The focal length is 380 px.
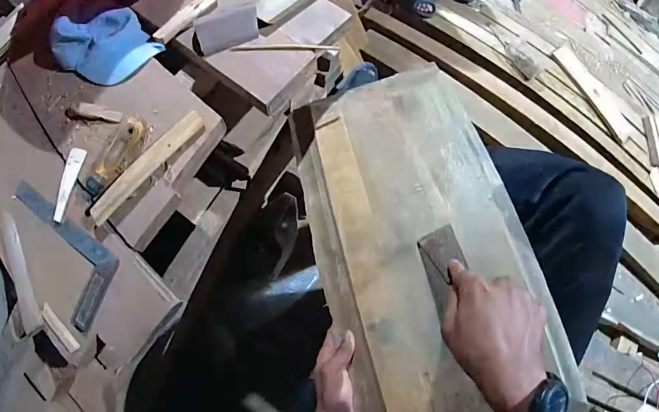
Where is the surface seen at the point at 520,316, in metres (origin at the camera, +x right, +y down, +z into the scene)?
(0.159, 0.093, 0.280)

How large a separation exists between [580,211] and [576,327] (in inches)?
5.90

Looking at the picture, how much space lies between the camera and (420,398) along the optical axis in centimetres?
39.2

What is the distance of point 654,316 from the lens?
124.2 cm

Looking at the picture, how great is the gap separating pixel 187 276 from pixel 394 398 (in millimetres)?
464

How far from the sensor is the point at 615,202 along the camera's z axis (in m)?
0.397

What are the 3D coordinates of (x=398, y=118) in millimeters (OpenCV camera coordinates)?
(105, -137, 576)

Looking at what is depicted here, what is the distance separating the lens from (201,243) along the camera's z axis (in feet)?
2.291

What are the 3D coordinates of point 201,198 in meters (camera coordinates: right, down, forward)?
(-0.250, -0.016, 0.712)

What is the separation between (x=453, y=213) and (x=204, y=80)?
0.448m

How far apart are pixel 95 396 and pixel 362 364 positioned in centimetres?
51.0

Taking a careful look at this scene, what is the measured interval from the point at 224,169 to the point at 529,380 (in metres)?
0.587

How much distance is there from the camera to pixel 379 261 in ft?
1.603

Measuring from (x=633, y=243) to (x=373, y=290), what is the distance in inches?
60.74

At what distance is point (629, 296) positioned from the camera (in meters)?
1.263

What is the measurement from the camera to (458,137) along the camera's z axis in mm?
524

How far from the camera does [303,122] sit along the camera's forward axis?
0.659m

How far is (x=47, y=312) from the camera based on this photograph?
1.333 ft
